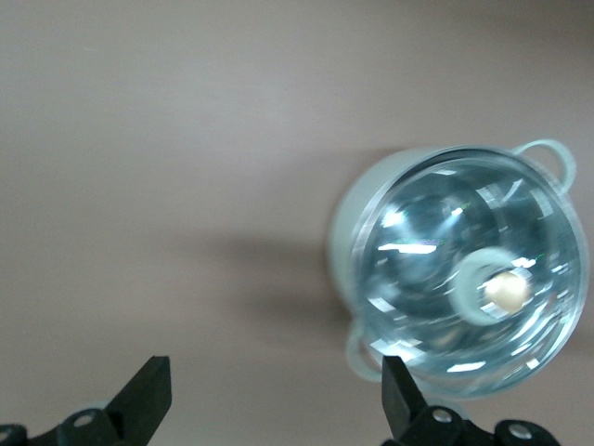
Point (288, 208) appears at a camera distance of 18.4 inches.
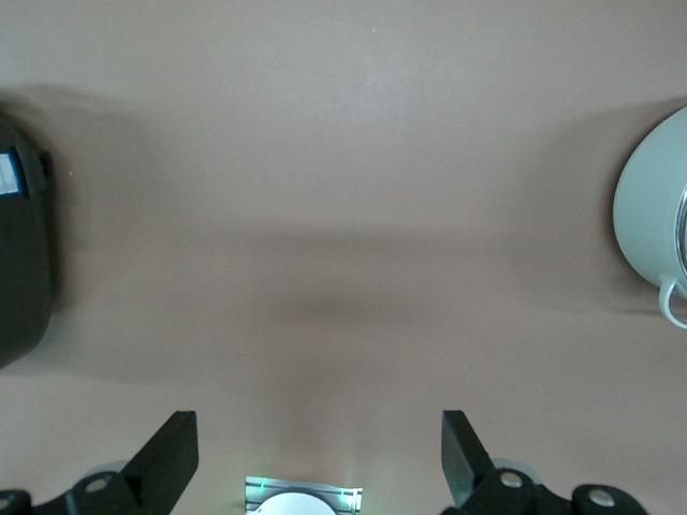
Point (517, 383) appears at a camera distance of 24.3 inches.
